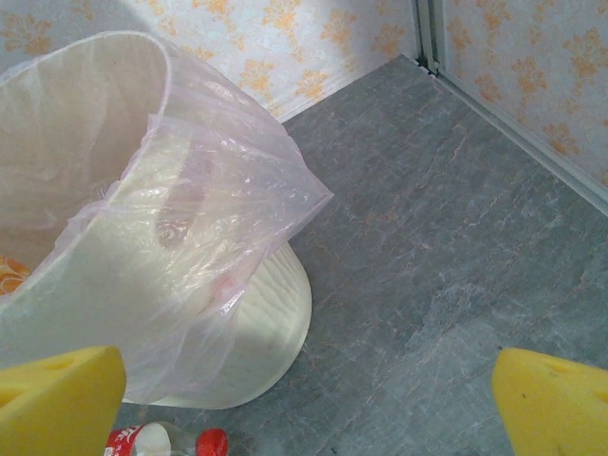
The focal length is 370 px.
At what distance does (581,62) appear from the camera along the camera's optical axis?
1.257 ft

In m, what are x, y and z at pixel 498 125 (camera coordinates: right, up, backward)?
(0.276, 0.144, -0.534)

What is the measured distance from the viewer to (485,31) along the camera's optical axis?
1.624 feet

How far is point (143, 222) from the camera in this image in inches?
7.15

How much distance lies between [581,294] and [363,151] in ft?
1.028

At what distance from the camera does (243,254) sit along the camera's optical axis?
0.230 metres

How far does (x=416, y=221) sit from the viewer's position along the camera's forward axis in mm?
450

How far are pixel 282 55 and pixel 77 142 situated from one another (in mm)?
323

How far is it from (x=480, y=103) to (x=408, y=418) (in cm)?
46.8

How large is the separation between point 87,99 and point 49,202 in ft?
0.364

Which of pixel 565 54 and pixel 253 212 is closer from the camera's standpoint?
pixel 253 212

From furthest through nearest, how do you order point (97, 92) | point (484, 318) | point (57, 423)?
point (484, 318) > point (97, 92) > point (57, 423)

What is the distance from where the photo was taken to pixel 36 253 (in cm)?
35.3

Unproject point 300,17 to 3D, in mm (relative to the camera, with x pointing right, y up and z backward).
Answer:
(-10, 296, -526)

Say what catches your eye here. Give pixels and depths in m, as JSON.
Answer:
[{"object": "red-capped bottle", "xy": [211, 443], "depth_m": 0.351}, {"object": "bin", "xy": [271, 323], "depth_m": 0.338}, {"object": "pinkish bag", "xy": [218, 199], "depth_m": 0.208}]

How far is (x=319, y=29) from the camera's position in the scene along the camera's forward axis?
549 mm

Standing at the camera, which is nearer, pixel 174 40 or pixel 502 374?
pixel 502 374

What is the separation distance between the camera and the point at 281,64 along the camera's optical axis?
0.565 m
